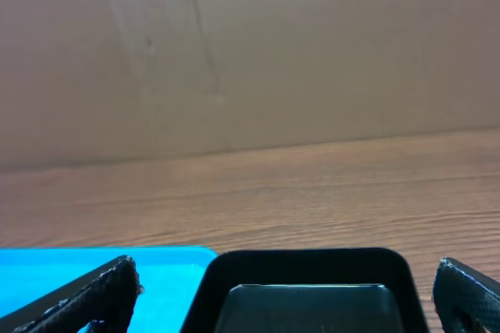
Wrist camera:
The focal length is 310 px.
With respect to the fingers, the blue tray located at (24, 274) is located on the left.
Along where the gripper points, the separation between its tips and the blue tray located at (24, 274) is 8.4 inches.
